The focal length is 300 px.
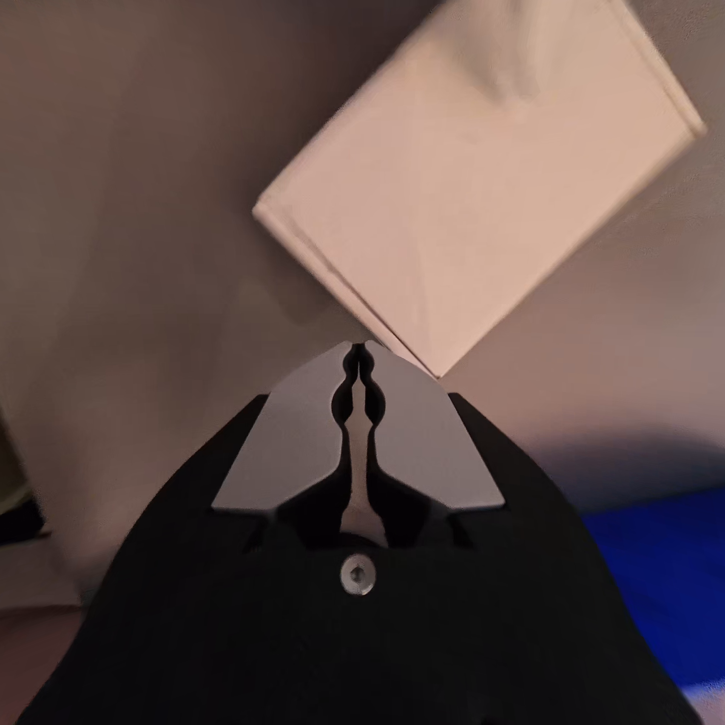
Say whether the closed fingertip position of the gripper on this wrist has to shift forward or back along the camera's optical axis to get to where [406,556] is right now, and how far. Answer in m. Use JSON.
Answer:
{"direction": "back", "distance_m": 0.093}

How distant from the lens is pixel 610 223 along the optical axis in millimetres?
182

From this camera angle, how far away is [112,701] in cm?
3.8

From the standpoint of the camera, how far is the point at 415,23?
0.523 feet

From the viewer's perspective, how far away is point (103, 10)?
14.9 centimetres

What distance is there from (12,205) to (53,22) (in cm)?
9.1

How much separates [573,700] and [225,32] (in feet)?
0.85

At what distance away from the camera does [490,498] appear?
0.07 metres

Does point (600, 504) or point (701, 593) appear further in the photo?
point (600, 504)

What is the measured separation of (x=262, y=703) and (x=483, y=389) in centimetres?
18.0

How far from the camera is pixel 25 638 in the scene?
18.3 centimetres

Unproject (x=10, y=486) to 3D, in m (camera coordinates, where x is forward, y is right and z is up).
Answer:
(0.259, -0.300, -0.105)

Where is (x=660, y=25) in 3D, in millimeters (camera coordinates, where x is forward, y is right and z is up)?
(167, 164, 185)

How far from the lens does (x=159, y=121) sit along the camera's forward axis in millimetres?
158

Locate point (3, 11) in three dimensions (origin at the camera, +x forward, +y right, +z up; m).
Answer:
(0.147, -0.173, 0.169)

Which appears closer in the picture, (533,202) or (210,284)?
(533,202)

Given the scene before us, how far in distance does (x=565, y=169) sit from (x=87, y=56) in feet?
0.77

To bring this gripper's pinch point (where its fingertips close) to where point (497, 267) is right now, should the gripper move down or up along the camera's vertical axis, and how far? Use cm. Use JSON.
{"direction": "up", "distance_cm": 3.3}

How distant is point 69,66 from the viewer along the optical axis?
0.15 meters

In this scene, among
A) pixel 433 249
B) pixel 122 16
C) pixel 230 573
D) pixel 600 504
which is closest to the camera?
pixel 230 573

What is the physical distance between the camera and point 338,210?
119 mm

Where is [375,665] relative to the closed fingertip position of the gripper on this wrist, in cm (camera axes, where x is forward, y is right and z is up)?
(-10.4, 0.3, -4.8)

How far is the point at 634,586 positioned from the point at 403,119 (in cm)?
23.3

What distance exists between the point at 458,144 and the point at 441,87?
2.1cm

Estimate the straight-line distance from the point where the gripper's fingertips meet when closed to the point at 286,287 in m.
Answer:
0.06

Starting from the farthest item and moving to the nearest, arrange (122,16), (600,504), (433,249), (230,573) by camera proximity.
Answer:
(600,504) > (122,16) > (433,249) > (230,573)
